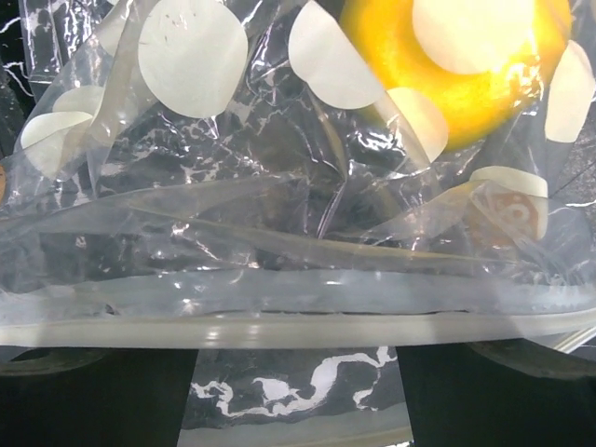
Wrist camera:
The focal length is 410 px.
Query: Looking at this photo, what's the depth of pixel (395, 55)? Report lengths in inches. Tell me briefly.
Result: Pixel (395, 55) has a depth from the camera of 5 inches.
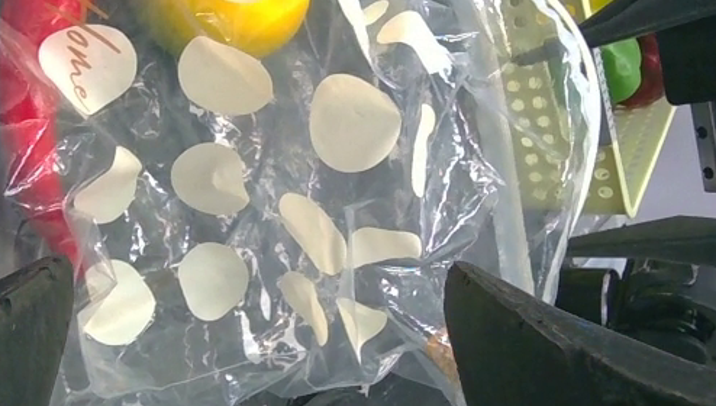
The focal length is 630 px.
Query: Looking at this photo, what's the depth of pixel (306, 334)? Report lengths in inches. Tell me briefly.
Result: Pixel (306, 334) has a depth from the camera of 9 inches.
